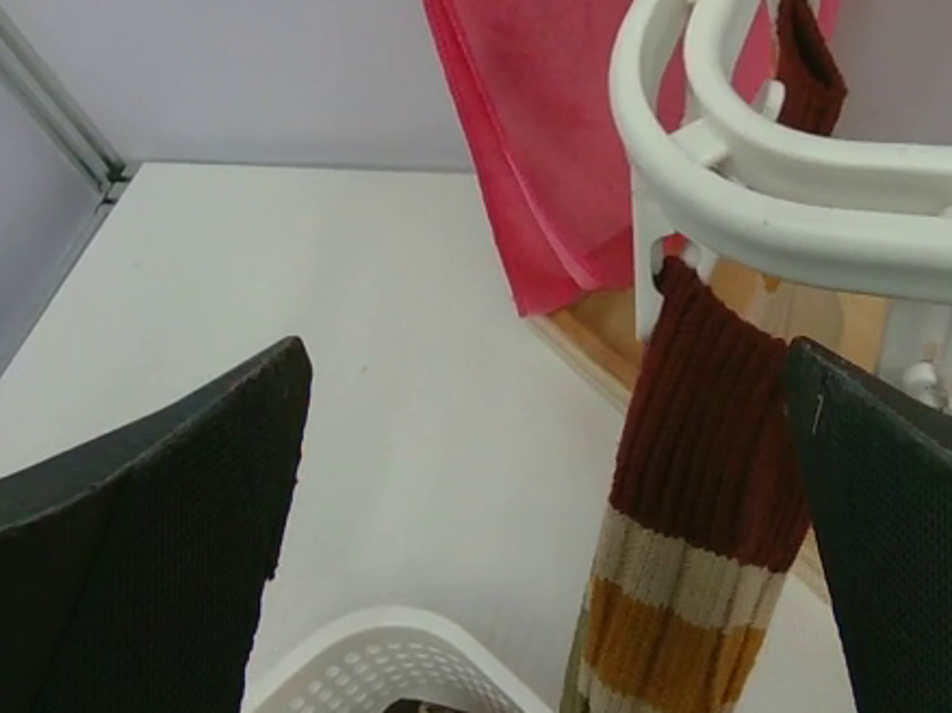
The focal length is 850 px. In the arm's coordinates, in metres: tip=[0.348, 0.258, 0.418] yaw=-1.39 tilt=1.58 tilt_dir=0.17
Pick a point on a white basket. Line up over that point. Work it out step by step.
White basket: at (374, 657)
Going straight down, the gripper lands: below the picture
Gap right in the picture ≈ -0.159 m
Gap up in the picture ≈ 0.046 m
Picture right, in the arm's axes = (cos(yaw), sin(yaw)) = (cos(-1.39), sin(-1.39)) = (0.180, -0.984)
Picture up, in the arm's axes = (-sin(yaw), cos(yaw)) = (0.984, 0.180)
Move = gap right × picture right + gap up × picture up = -0.159 × (0.180, -0.984) + 0.046 × (0.984, 0.180) = (0.017, 0.165) m
New position = tip + move = (0.348, 0.258) + (0.017, 0.165) = (0.365, 0.423) m
Length of the move = √(0.017² + 0.165²) = 0.166 m
Lined up already (within 0.02 m)? 0.166 ≥ 0.02, so no
